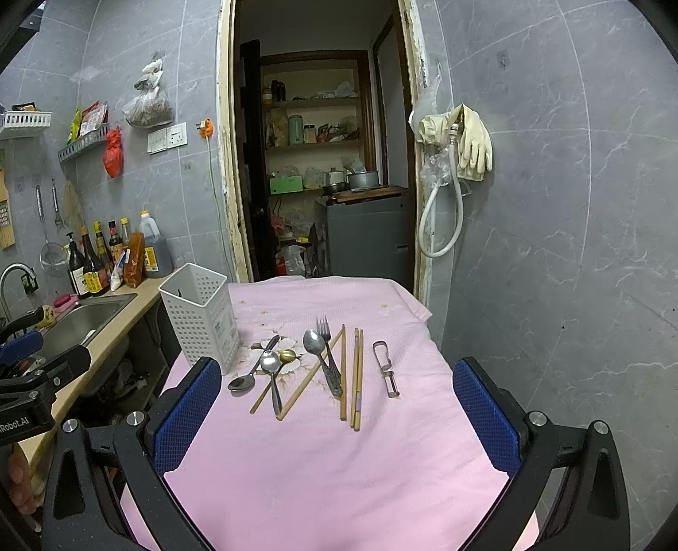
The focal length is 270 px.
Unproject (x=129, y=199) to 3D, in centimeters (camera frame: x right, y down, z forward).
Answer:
(-82.2, -30.4, 80.8)

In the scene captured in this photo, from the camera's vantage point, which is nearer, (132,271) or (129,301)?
(129,301)

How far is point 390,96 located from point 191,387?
197.0cm

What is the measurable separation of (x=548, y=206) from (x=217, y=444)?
0.79 m

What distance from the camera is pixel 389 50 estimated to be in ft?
4.40

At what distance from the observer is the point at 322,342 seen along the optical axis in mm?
473

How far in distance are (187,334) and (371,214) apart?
1.11 metres

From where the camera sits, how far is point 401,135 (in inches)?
59.05

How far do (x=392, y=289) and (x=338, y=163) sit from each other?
1768 mm

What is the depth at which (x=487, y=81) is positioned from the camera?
1.900 ft

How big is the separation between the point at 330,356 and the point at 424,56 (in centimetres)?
106.6

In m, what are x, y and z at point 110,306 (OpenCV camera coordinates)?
(-0.779, 0.101, 0.680)

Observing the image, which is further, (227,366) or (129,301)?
(129,301)

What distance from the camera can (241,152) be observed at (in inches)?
36.56

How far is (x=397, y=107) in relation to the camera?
1.48 meters

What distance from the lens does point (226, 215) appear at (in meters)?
0.91

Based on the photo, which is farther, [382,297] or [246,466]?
[382,297]

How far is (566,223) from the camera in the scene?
1.459ft

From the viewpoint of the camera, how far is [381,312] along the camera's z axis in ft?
1.92

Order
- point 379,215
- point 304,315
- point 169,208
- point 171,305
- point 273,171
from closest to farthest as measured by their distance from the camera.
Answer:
1. point 171,305
2. point 304,315
3. point 169,208
4. point 379,215
5. point 273,171

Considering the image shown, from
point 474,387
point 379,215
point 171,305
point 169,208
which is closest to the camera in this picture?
point 474,387

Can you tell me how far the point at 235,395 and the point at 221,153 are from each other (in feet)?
2.63

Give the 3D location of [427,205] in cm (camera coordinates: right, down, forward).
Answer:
(28.8, -22.9, 83.4)
